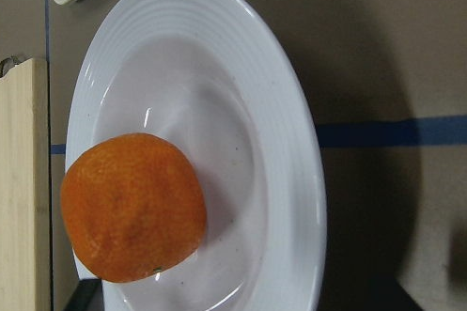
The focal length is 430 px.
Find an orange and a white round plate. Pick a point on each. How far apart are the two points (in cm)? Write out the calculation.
Orange: at (132, 203), depth ≈ 19.8 cm
White round plate: at (184, 67), depth ≈ 23.1 cm
Gap across the image ≈ 7.0 cm
Depth gap = 23.1 - 19.8 = 3.3 cm
Total distance = sqrt(gap across the image^2 + depth gap^2) = sqrt(7.0^2 + 3.3^2) = 7.7 cm
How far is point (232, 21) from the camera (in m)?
0.180
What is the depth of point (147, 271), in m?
0.210
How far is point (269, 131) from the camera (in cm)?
16.7
